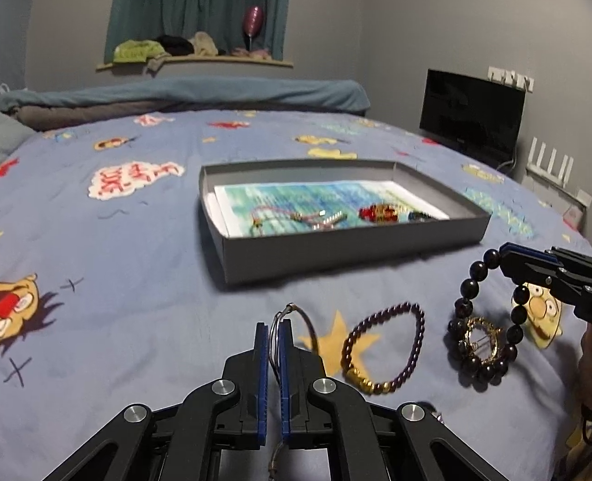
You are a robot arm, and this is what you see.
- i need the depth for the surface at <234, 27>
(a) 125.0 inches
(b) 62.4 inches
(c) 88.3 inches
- c
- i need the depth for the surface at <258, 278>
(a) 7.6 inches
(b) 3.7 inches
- a
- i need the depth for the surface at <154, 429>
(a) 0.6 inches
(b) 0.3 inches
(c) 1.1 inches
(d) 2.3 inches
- d
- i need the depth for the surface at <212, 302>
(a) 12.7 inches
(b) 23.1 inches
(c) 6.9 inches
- c
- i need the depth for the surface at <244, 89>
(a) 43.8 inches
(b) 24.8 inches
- a
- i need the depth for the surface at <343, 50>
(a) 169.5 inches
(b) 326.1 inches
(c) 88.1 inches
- c
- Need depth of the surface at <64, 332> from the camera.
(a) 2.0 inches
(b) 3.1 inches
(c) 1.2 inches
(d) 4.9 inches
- d
